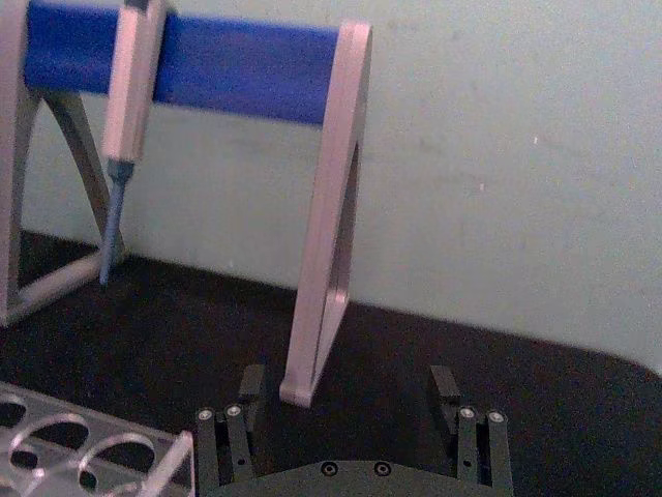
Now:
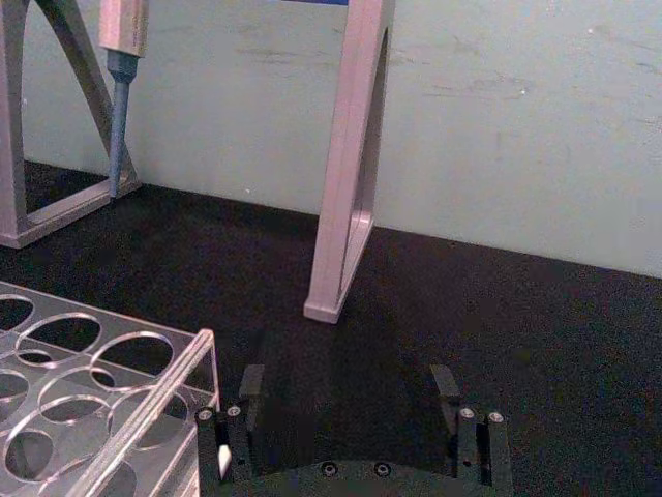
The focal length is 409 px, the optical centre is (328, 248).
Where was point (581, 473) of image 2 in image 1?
out of view
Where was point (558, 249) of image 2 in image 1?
[520, 324]
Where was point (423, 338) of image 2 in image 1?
[390, 419]
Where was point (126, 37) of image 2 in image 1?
[126, 149]
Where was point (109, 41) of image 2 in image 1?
[110, 153]
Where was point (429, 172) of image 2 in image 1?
[400, 253]
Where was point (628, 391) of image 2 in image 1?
[579, 474]
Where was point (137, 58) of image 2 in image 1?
[134, 165]
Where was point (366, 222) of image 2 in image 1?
[341, 300]
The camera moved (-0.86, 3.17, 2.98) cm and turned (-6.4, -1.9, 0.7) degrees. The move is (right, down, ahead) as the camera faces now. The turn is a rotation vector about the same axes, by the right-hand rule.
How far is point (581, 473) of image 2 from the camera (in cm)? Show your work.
Match in image 1: out of view, so can't triangulate
Estimated depth ≈ 21.4 cm
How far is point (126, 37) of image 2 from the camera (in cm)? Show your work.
Match in image 1: (126, 149)
Lens distortion: small
With the camera's turn undone = (126, 149) rotated by (6.4, 1.9, -0.7) degrees = (135, 104)
Shift in y = 104 − 37 = 67 px
Pixels from centre = 104 − 248 = -144 px
Depth = (focal length × move down − pixels from centre × move ahead) / shift = (409 × 3.17 − (-144) × 2.98) / 67 = (1296.53 − (-429.12)) / 67 = 1725.65 / 67 = 25.8 cm
